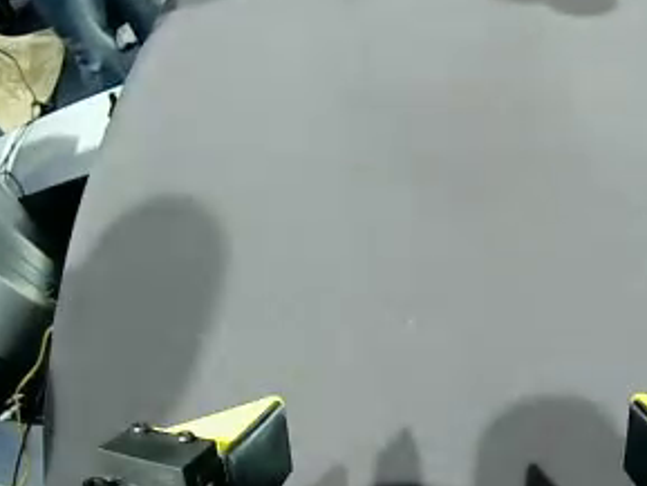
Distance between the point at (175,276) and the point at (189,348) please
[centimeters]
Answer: 5.0
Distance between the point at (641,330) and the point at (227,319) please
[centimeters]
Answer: 22.8
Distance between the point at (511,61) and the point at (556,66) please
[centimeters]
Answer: 3.4
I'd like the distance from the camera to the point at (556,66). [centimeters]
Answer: 30.2
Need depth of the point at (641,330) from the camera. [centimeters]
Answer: 19.9
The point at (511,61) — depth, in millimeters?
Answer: 315
